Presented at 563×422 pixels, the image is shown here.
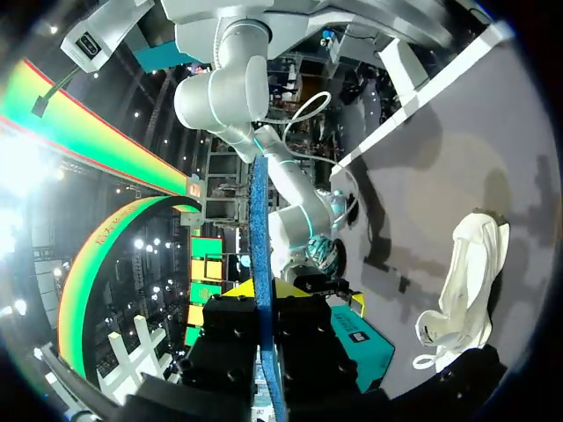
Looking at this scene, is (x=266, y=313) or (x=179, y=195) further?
(x=179, y=195)

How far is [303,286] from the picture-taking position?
30.4 centimetres

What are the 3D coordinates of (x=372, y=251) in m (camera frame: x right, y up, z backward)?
(0.323, -0.135, -0.548)

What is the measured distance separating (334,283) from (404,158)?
1.189 ft

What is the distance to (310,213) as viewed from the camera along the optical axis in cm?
44.9

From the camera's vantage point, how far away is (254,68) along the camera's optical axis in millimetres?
272

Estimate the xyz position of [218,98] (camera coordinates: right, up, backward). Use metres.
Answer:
(-0.099, 0.196, -0.272)

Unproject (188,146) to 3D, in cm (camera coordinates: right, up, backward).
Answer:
(-325.6, 241.2, -620.2)

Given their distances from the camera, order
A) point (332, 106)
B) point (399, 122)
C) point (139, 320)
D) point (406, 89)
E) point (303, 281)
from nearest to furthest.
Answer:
point (303, 281) → point (399, 122) → point (406, 89) → point (332, 106) → point (139, 320)

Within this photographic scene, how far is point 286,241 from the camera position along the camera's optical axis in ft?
1.431

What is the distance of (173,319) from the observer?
5349mm

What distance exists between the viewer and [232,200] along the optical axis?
2.279 m

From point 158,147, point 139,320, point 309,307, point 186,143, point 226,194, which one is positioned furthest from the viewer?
point 186,143

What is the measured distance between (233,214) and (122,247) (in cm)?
353.9

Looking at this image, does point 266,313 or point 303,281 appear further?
point 303,281

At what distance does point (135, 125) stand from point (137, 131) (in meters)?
0.199

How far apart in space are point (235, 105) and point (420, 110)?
1.391 ft

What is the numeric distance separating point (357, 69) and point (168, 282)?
751.4 centimetres

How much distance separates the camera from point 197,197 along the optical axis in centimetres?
626.6

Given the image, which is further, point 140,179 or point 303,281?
point 140,179

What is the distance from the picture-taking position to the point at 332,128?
2.691 m

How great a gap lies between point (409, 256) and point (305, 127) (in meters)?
2.980

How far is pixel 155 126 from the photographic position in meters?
4.362
